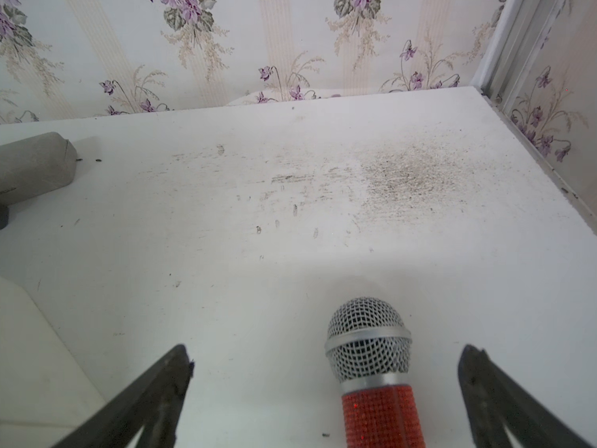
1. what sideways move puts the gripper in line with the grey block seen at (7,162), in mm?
From here, 326 mm left.
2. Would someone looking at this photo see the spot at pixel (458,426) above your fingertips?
No.
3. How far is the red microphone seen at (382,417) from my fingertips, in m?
That's about 0.062 m.
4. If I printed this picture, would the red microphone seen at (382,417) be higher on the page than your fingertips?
No.
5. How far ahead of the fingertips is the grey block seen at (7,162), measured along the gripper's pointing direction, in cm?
20.0 cm more.
